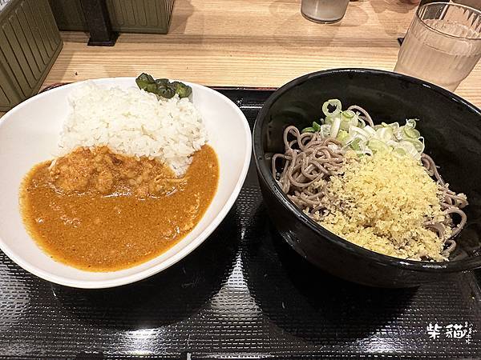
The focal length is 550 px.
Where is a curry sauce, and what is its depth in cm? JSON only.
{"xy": [115, 206], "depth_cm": 40.8}
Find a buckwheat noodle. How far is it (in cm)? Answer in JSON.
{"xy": [329, 162], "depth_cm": 39.3}
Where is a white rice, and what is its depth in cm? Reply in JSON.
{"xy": [133, 125], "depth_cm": 43.8}
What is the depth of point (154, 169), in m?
0.431
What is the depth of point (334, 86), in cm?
40.8
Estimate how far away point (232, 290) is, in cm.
37.0
